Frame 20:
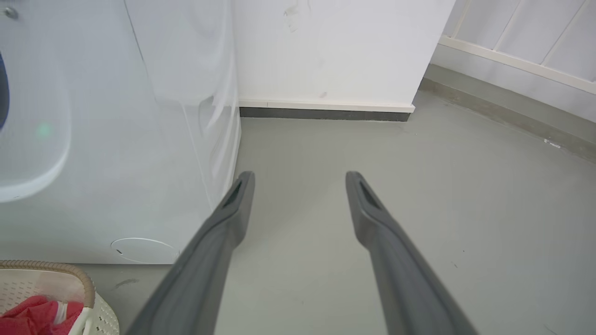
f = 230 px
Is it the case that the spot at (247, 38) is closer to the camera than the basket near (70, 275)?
No
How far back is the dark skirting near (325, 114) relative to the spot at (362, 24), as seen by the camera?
19 centimeters
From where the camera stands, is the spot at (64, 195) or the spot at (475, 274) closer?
The spot at (64, 195)
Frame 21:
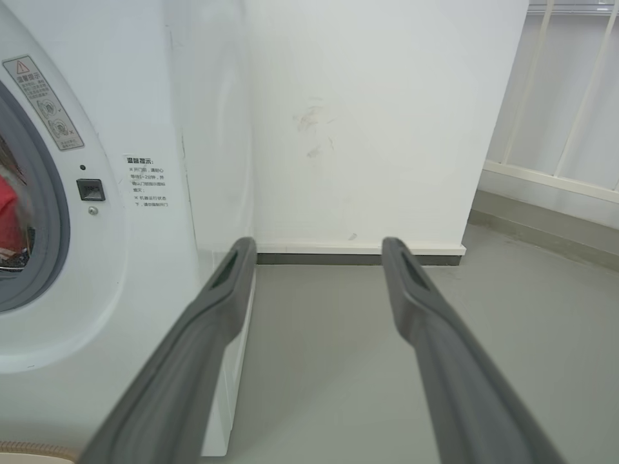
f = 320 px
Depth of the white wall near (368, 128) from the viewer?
86 centimeters
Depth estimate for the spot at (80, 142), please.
29 centimeters
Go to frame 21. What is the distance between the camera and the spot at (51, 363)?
40 centimeters
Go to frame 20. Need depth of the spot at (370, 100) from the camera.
89 centimeters
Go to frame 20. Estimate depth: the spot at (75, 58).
18 centimeters
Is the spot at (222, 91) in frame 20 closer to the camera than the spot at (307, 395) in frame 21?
Yes
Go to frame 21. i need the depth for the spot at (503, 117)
136 centimeters
